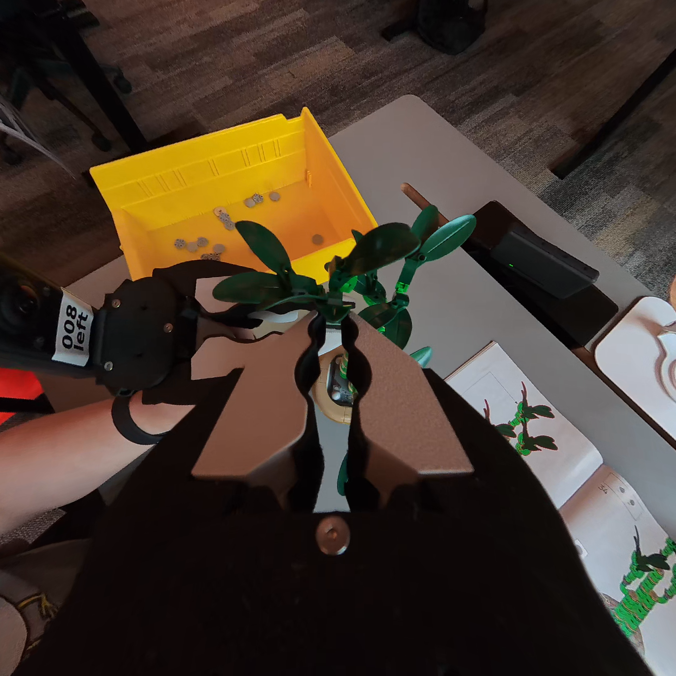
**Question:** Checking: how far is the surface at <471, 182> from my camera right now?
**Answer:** Approximately 19.1 in.

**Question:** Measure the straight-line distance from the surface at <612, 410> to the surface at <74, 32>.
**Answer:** About 68.2 in.

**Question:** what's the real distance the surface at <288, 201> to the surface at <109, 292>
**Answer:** Somewhere around 11.5 in.

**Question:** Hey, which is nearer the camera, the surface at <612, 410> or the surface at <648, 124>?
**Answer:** Pretty sure it's the surface at <612, 410>.

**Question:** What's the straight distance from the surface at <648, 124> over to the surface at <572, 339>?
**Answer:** Around 85.4 in, point to point.

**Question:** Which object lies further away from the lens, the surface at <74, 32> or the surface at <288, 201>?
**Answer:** The surface at <74, 32>.

